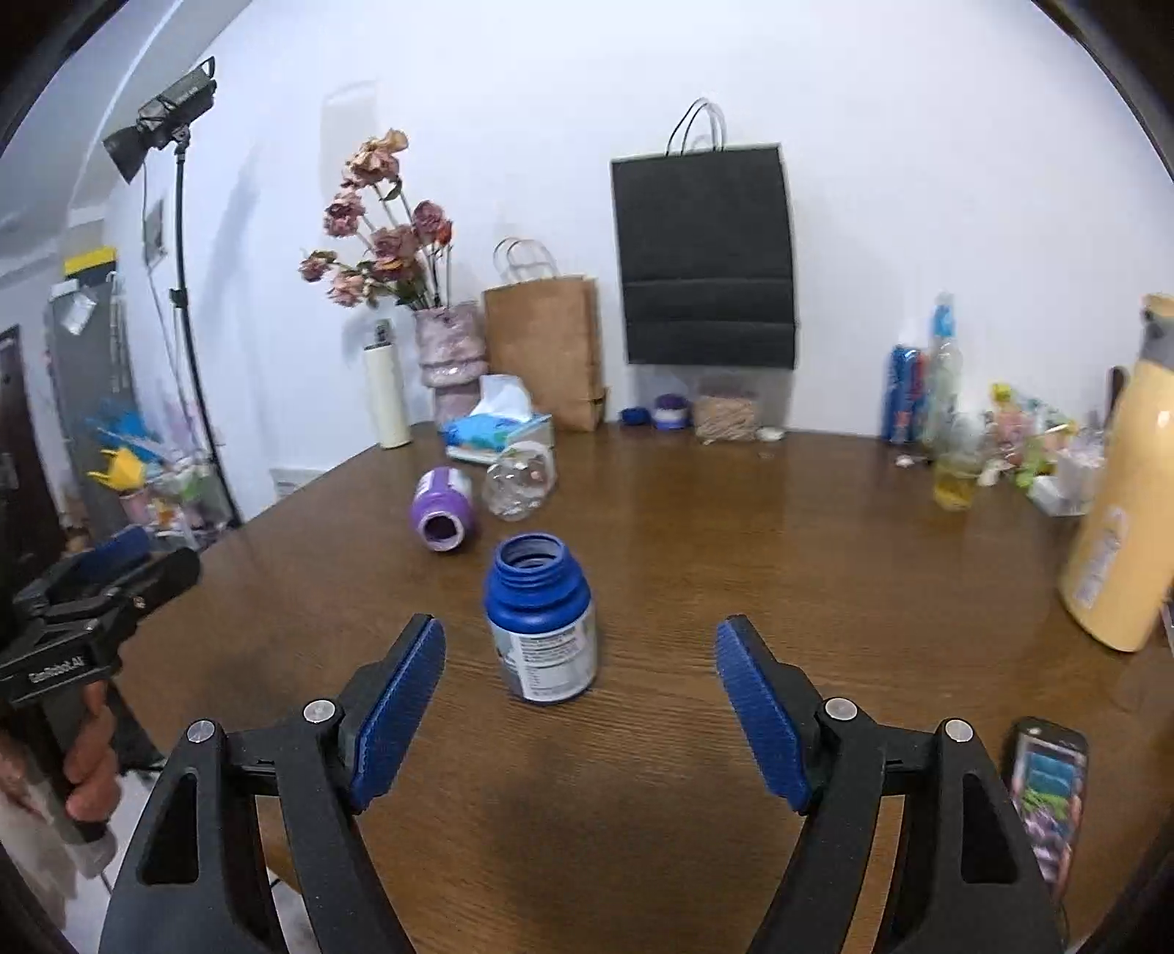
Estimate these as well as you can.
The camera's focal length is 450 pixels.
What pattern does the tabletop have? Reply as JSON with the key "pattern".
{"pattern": "wood grain"}
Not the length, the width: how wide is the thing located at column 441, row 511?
The true width of the thing located at column 441, row 511 is 2.5 inches.
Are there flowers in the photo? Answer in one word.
Yes
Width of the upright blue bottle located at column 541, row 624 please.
The upright blue bottle located at column 541, row 624 measures 2.3 inches across.
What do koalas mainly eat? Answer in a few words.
Eucalyptus leaves
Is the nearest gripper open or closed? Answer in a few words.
It is open
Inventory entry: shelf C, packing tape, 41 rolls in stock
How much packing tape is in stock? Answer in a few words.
41 rolls
